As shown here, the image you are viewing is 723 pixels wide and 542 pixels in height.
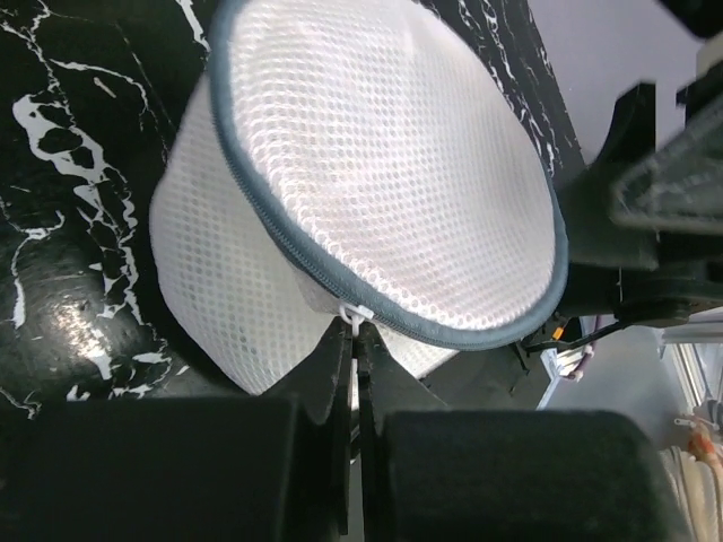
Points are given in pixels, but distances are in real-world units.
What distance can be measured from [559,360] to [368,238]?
0.396 m

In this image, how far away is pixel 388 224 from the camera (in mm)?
141

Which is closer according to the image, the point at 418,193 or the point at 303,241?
the point at 303,241

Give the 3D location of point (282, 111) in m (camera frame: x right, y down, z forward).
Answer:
(-0.023, -0.048, 0.128)

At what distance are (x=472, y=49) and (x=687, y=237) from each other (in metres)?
0.311

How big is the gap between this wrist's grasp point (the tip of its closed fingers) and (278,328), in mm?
35

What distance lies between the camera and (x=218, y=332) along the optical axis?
18.3cm

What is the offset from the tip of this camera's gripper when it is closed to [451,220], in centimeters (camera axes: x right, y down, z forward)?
(3.4, -3.9, 1.2)

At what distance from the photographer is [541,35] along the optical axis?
558mm

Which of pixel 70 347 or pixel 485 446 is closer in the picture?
pixel 485 446

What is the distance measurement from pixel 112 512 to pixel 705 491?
0.722m

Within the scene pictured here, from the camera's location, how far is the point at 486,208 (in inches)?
6.90

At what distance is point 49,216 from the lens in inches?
7.35

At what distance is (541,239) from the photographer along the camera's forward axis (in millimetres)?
183

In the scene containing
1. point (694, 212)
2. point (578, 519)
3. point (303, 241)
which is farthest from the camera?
point (694, 212)

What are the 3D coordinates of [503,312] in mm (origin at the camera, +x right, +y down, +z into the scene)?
(49, 13, 153)

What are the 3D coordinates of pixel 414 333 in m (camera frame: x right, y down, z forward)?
(0.015, 0.017, 0.130)

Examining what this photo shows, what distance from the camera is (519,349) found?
0.401 m

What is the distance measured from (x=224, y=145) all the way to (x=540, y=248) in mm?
129

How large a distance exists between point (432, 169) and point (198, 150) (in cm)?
8.5

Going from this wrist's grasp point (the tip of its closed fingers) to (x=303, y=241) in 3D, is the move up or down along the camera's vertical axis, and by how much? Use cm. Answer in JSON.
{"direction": "up", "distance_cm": 2.8}

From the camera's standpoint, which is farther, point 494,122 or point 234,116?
point 494,122

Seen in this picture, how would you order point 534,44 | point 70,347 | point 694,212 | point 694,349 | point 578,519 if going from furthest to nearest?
point 694,349 → point 534,44 → point 70,347 → point 694,212 → point 578,519

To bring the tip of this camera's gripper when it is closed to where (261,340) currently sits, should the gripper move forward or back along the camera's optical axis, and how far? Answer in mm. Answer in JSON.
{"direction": "forward", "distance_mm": 24}

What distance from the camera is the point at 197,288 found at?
17.3cm

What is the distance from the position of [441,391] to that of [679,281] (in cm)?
20.4

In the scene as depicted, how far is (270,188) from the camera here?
0.383 ft
